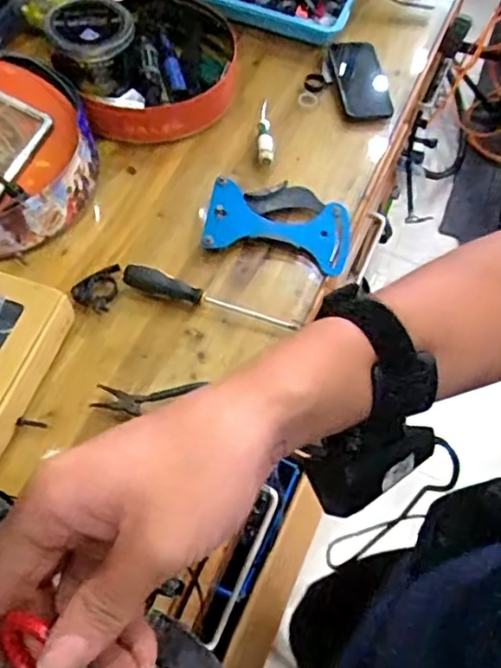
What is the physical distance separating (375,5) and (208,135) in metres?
0.456

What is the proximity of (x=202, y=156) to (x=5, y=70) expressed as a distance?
28.0cm

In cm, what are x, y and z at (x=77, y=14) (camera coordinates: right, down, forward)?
(-24.3, -44.8, 86.5)

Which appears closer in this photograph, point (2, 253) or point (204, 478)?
point (204, 478)

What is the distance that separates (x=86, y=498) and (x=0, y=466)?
466 mm

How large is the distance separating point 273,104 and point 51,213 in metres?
0.394

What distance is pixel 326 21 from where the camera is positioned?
3.426 ft

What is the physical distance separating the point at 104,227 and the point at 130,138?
149 millimetres

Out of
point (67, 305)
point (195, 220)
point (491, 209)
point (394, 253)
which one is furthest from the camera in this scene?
point (491, 209)

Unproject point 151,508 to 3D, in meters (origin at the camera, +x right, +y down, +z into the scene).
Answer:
(-0.036, 0.064, 0.231)

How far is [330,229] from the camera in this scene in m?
0.843

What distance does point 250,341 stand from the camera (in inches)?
29.88

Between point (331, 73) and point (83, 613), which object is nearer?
point (83, 613)

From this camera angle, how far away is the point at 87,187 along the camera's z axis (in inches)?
32.86

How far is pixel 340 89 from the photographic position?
961 mm

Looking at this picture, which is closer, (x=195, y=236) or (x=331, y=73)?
(x=195, y=236)

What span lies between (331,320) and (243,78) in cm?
78.6

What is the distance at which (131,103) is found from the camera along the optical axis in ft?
3.057

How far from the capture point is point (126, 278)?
0.773 meters

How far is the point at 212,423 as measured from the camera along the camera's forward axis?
0.799ft

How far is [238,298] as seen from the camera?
813 mm

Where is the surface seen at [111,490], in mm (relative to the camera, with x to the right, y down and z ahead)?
(-51, 58, 233)

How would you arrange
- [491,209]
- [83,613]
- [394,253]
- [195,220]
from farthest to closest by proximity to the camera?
1. [491,209]
2. [394,253]
3. [195,220]
4. [83,613]
